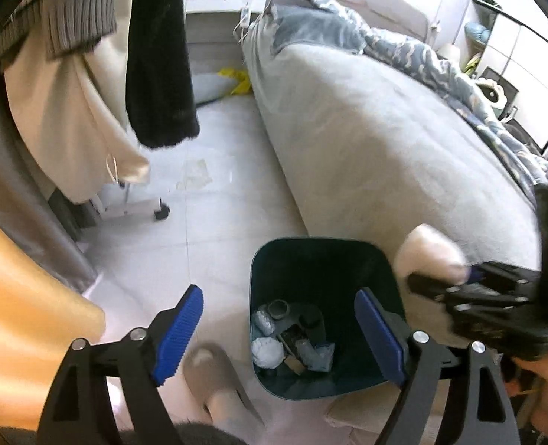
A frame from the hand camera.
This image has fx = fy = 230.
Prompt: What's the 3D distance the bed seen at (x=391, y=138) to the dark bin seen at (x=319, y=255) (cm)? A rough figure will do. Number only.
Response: 22

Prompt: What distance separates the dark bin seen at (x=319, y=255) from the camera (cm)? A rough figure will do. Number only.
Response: 36

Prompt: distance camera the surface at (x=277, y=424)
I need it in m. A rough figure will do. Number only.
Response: 0.38

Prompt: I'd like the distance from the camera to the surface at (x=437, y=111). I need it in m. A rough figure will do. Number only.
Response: 0.45

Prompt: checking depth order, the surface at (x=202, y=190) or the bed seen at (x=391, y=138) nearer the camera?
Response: bed seen at (x=391, y=138)

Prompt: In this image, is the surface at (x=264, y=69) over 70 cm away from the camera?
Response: yes

